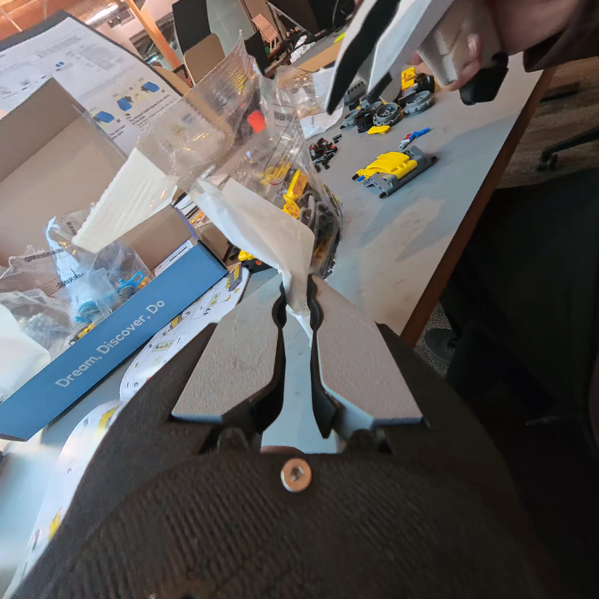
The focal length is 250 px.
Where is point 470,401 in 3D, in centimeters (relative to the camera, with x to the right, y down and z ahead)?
(20.0, 12.0, 29.4)

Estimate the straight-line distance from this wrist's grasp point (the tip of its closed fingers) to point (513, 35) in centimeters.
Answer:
25.5

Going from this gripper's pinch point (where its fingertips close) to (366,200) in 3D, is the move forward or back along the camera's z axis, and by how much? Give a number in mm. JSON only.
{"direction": "forward", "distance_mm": 135}

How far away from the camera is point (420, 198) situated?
0.244 meters

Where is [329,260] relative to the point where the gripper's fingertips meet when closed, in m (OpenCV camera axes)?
(0.020, -0.010, 0.011)

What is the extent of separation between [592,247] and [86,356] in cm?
52.1

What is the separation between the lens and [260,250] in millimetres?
113

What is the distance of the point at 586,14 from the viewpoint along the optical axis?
0.173 metres

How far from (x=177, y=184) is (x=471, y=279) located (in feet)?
1.083

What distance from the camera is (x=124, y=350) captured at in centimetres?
31.1

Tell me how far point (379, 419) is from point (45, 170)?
65.8cm

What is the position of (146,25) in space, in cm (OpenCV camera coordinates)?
(-294.7, -528.9, 485.0)

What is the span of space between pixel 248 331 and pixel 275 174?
0.086 metres

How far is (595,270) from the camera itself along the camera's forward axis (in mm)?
212

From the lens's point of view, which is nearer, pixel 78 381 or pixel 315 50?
pixel 78 381

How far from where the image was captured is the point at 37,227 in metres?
0.449

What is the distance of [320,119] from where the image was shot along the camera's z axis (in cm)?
50.6

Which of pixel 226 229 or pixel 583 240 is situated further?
pixel 583 240

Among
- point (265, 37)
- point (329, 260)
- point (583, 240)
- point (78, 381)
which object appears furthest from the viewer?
point (265, 37)

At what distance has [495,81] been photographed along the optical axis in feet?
0.703

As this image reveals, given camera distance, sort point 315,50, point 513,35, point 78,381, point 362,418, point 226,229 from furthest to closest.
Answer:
1. point 315,50
2. point 78,381
3. point 513,35
4. point 226,229
5. point 362,418

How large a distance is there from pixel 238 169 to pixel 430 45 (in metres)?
0.145

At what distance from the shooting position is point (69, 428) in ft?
0.951

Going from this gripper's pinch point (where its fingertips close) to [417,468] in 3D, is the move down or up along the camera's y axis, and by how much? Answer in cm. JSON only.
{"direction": "down", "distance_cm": 4.9}

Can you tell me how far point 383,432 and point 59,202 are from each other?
63.0 cm

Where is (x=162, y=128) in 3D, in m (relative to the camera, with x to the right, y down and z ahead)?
(-0.058, -0.072, 0.106)

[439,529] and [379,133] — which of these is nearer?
[439,529]
